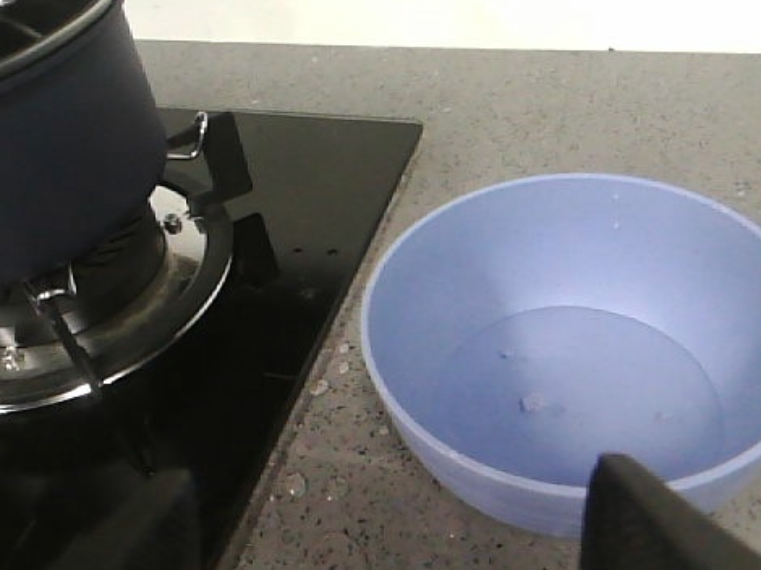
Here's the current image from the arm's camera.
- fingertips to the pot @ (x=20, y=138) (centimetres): left by 13, up by 3, forward by 19
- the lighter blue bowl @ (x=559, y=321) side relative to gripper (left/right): right
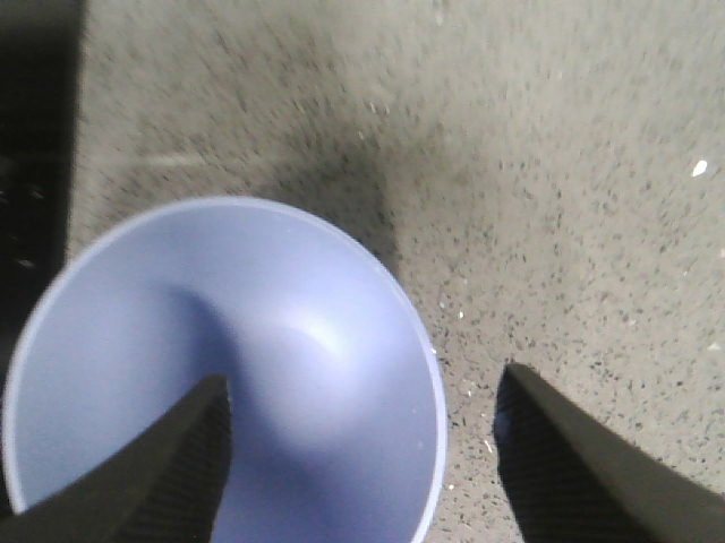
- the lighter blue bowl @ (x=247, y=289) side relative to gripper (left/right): left
